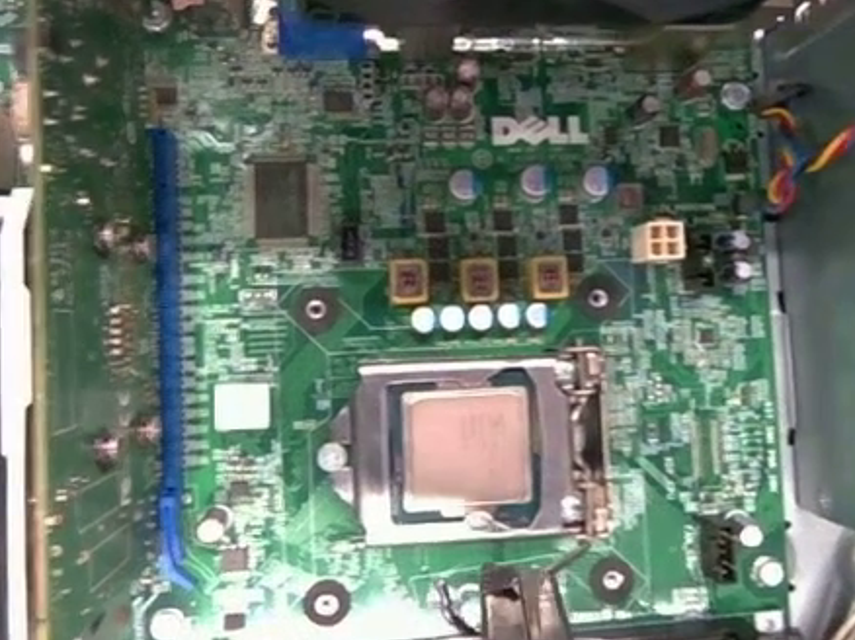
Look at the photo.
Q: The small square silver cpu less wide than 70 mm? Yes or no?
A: Yes.
